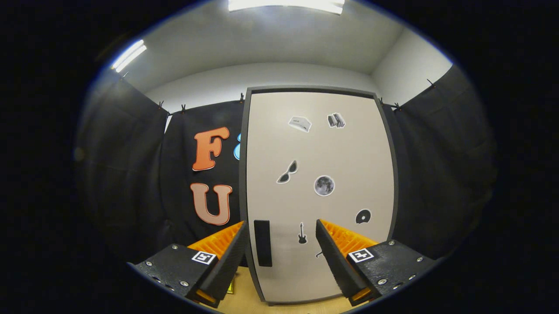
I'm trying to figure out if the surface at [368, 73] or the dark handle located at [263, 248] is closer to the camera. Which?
The dark handle located at [263, 248]
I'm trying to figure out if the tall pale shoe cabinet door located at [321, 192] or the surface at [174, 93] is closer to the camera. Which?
The tall pale shoe cabinet door located at [321, 192]
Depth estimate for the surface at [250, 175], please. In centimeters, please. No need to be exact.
31 centimeters
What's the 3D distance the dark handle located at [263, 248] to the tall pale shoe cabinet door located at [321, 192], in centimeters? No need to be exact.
20 centimeters
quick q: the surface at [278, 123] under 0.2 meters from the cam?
No
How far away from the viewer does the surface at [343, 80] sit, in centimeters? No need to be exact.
161 centimeters
